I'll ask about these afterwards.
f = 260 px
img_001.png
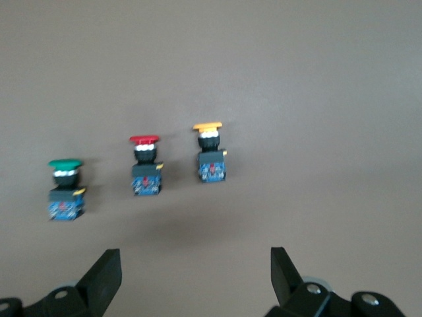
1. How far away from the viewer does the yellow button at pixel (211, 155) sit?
339mm
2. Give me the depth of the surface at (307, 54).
361mm
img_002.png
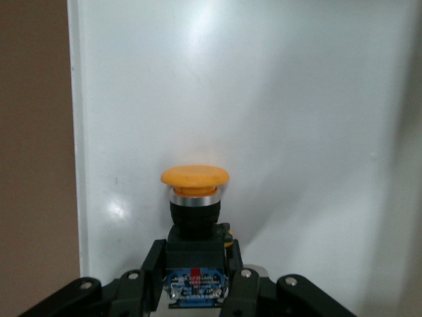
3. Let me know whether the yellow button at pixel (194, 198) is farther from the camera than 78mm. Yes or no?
Yes
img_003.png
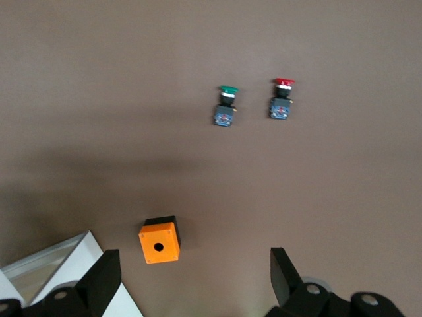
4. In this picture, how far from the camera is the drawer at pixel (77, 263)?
526mm
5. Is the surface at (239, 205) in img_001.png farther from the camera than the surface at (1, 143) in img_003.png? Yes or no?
No
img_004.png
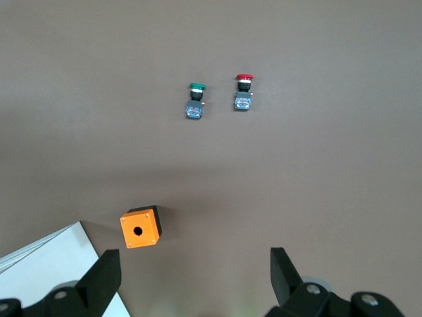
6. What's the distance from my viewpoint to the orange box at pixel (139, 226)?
596mm
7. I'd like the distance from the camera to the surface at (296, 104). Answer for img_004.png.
599mm
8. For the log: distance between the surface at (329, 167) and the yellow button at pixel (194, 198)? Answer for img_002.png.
102mm
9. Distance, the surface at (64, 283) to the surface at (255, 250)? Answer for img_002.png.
219mm
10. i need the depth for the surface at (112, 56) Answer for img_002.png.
171mm
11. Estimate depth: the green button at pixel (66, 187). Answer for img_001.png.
343mm
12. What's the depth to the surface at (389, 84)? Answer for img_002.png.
170mm
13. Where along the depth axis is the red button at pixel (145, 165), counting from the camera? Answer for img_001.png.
338mm
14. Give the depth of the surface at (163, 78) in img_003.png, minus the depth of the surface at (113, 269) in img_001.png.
379mm
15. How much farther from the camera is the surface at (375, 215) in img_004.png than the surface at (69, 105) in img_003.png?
90mm
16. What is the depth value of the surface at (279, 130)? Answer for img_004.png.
609mm
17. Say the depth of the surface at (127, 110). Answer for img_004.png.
624mm
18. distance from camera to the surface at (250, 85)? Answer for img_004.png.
579mm
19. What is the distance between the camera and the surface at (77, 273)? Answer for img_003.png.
512mm
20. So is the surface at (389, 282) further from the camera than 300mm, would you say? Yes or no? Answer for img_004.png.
Yes
